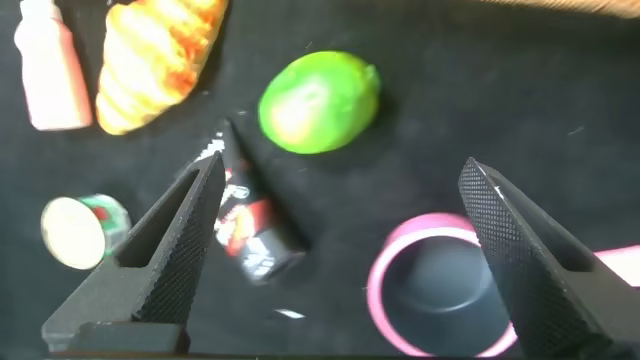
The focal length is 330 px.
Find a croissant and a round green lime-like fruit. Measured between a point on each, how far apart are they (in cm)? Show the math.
Croissant: at (161, 36), depth ≈ 23.4 cm
Round green lime-like fruit: at (318, 101), depth ≈ 18.9 cm
Gap in the image plane ≈ 12.8 cm
Depth gap = 23.4 - 18.9 = 4.5 cm
Total distance = √(gap in the image plane² + depth gap²) = √(12.8² + 4.5²) = 13.6 cm
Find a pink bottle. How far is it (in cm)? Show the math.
Location: (52, 71)
Opposite edges: (23, 70), (77, 58)
Span in the image = √((77 - 23)² + (70 - 58)²) = 55 px
True span ≈ 4.7 cm
Depth = focal length · true span / span in the image = 330 · 4.7 / 55 = 28.2 cm
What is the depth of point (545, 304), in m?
0.078
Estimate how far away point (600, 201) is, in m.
0.209
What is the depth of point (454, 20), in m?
0.216
